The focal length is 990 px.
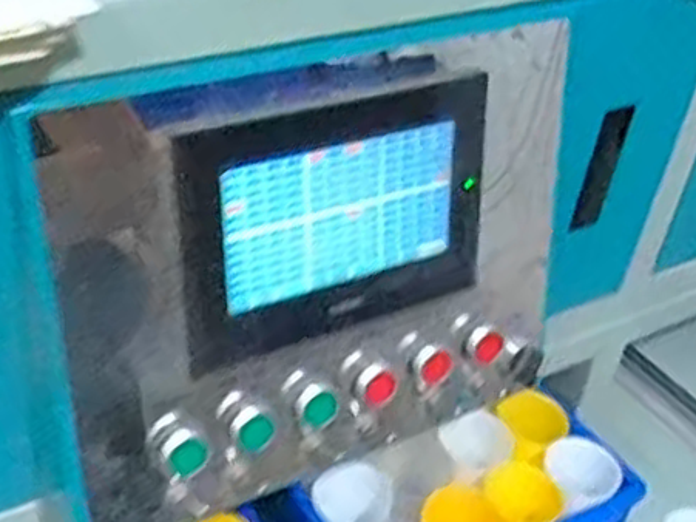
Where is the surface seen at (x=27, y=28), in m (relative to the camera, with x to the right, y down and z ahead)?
(-0.132, -0.095, 0.403)

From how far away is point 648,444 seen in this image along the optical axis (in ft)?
3.627

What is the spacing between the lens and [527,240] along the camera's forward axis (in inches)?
27.32

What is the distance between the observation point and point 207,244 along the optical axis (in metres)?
0.538

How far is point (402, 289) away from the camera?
634mm

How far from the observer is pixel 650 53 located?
802mm

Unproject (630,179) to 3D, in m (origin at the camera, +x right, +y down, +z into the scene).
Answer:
(0.254, -0.073, 0.904)

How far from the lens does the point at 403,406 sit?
671 mm

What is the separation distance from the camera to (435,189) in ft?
2.009

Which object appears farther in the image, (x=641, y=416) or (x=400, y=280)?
(x=641, y=416)

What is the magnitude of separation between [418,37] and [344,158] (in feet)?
0.298

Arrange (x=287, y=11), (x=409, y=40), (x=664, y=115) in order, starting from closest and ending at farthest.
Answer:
(x=287, y=11) → (x=409, y=40) → (x=664, y=115)

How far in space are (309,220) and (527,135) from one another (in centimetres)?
18.5

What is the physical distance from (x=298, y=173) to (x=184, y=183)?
0.067 m

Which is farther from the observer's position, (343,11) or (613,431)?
(613,431)

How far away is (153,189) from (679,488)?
0.786m

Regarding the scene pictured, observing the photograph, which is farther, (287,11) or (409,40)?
(409,40)

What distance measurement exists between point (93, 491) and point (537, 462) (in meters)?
0.417

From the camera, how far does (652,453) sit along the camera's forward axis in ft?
3.619

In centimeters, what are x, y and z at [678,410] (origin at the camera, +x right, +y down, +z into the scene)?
(36.4, 16.4, 110.8)

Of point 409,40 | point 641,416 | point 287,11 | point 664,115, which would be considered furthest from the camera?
point 641,416

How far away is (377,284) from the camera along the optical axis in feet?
2.076

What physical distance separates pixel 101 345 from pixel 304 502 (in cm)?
27.8
